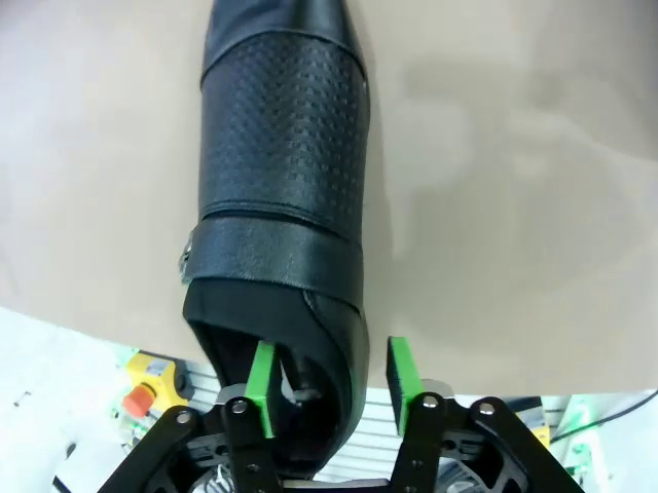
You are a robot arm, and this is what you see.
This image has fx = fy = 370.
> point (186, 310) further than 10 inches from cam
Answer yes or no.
No
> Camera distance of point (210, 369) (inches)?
19 inches
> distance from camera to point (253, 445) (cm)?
8 centimeters
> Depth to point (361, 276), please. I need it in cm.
15 centimeters
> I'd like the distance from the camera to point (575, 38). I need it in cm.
14 centimeters
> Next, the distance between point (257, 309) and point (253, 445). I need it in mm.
50 millimeters
